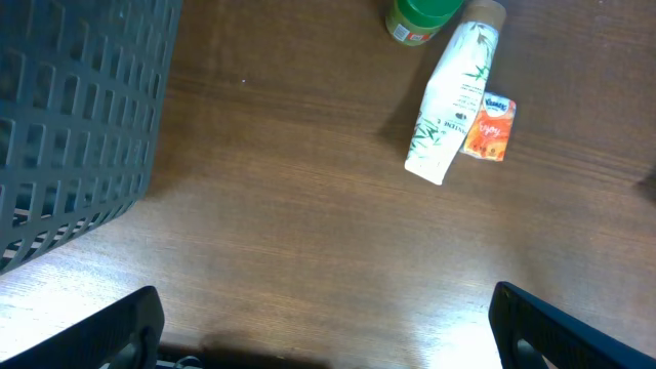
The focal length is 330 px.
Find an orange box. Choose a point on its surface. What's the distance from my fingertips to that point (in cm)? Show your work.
Where the fingertips would meet: pixel (326, 303), depth ≈ 9.5 cm
Orange box: pixel (486, 142), depth ≈ 40.0 cm
Forward = object depth - fingertip depth = 40.0 - 9.5 = 30.5 cm
Right of the fingertips ≈ 19.0 cm
Down from the fingertips ≈ -8.5 cm
Straight-line distance = √(forward² + right² + down²) = √(30.5² + 19.0² + (-8.5)²) = 36.9 cm
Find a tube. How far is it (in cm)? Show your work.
Position in the image: (458, 78)
Edge pixels: (429, 80), (481, 97)
Span in the image = √((481 - 429)² + (97 - 80)²) = 55 px
Physical span ≈ 6.3 cm
Distance from the camera = focal length · physical span / span in the image = 330 · 6.3 / 55 = 37.8 cm
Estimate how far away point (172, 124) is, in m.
0.409
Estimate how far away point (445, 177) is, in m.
0.426
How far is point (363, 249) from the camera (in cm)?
42.6
